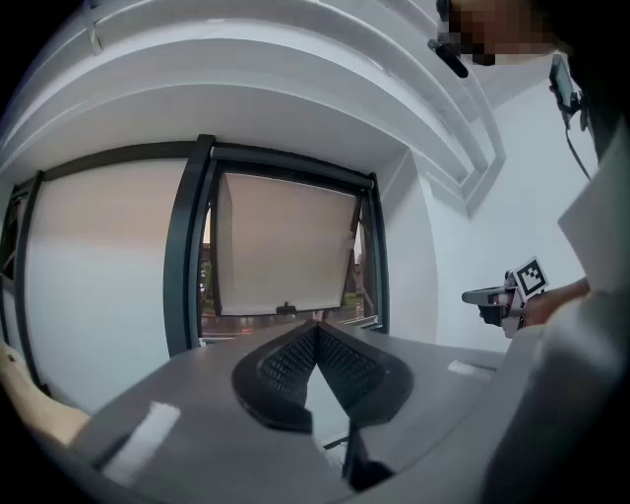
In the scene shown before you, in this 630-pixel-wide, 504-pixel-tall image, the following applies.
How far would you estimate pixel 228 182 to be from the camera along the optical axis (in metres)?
0.636

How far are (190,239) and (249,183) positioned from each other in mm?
400

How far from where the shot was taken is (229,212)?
0.671 metres

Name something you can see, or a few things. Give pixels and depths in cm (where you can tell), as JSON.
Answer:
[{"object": "small dark handle", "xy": [284, 310], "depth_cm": 87.8}, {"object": "window screen", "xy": [284, 246]}, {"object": "dark-framed window", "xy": [193, 246]}]

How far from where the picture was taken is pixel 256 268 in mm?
785

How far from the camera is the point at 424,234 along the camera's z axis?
1.813 ft

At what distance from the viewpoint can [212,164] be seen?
1.640ft

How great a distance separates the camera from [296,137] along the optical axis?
57.5cm

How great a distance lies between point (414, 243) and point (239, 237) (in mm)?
849

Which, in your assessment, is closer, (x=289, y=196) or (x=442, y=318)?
(x=442, y=318)

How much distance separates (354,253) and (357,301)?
361 mm

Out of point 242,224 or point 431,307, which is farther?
point 242,224

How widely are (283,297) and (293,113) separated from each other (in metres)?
0.932

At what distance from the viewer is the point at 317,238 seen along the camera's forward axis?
87.6 centimetres

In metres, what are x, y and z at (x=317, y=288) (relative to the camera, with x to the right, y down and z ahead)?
(0.015, 0.254, 0.950)

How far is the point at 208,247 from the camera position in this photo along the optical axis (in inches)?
25.44

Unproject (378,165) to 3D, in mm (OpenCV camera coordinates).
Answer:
(370, -493, 762)
